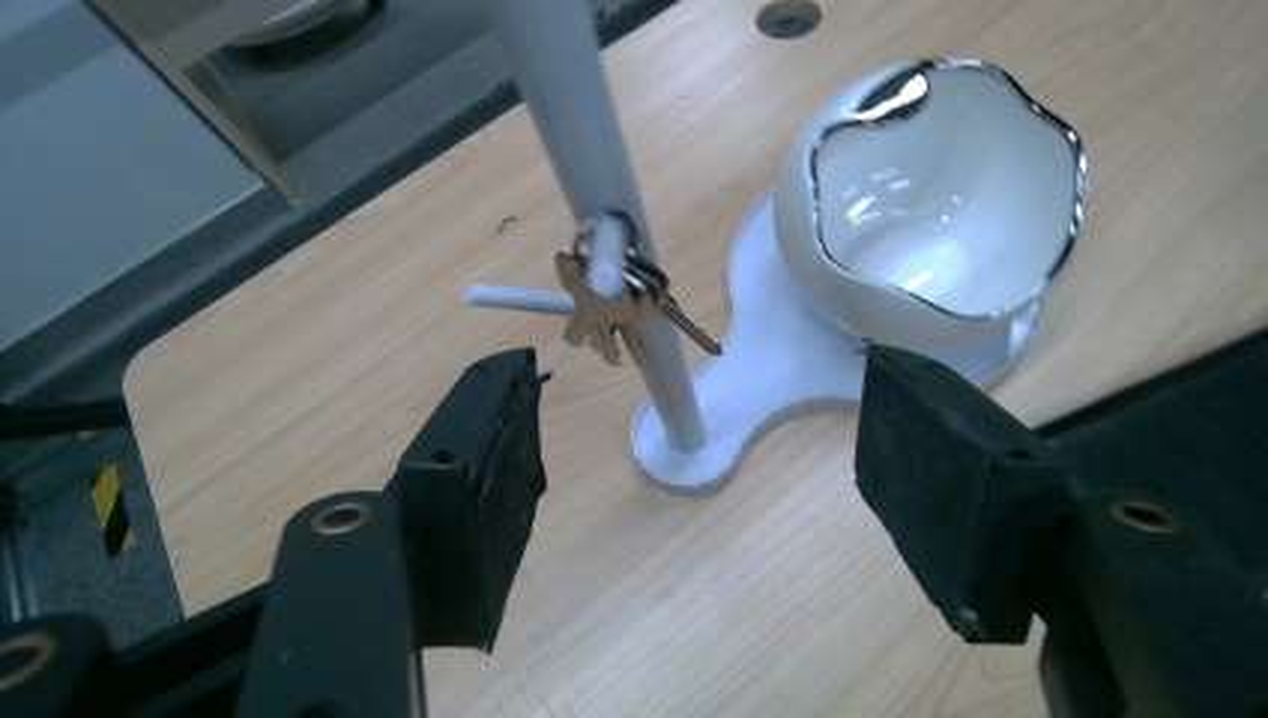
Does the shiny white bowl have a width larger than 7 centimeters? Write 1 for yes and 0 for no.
1

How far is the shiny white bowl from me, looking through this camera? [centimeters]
35.2

